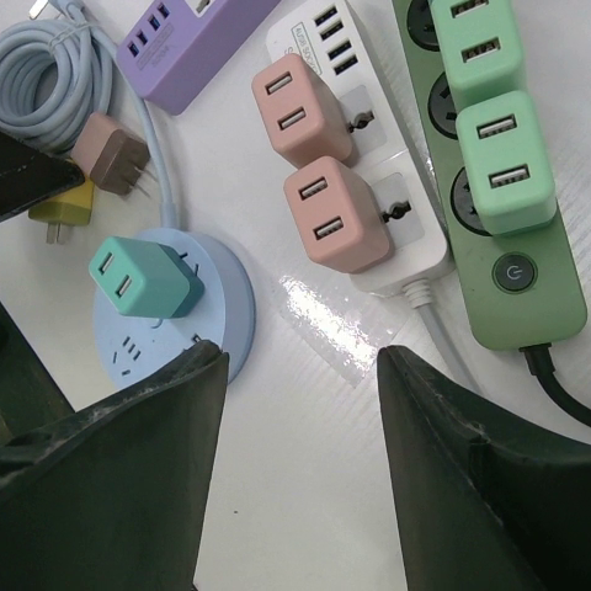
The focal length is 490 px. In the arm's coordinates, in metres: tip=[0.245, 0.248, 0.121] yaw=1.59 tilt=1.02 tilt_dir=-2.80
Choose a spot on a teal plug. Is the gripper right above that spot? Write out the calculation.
Teal plug: at (143, 276)
Going straight down, the gripper lands at: (401, 342)
Offset right in the picture ≈ -0.106 m
Offset up in the picture ≈ 0.031 m
Picture right, in the arm's axes = (cos(yaw), sin(yaw)) = (cos(1.59), sin(1.59)) = (-0.019, 1.000)
Picture up, in the arm's axes = (-sin(yaw), cos(yaw)) = (-1.000, -0.019)
Move = offset right × picture right + offset up × picture up = -0.106 × (-0.019, 1.000) + 0.031 × (-1.000, -0.019) = (-0.029, -0.107) m
Goal = tip + move = (0.245, 0.248) + (-0.029, -0.107) = (0.216, 0.141) m
Length of the move = √((-0.029)² + (-0.107)²) = 0.111 m
Lined up (within 0.02 m)? 0.111 ≥ 0.02, so no
